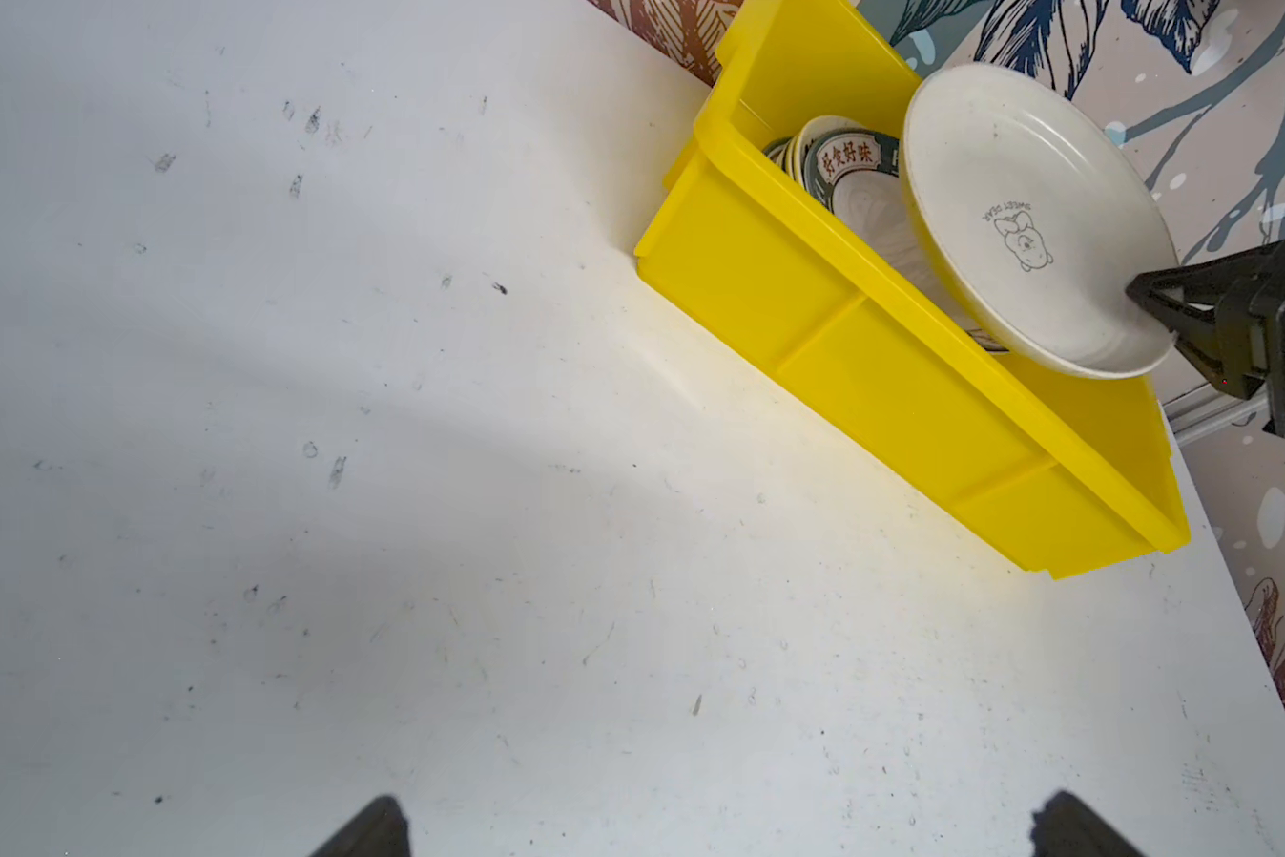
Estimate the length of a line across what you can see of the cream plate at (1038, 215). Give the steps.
Actual size ≈ 20.1 cm
Opposite edges: (922, 85), (1157, 364)
Size in pixels = √((1157 − 922)² + (364 − 85)²) = 365 px
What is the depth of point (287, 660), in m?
0.19
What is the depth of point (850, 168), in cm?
42.9
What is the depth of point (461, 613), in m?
0.22
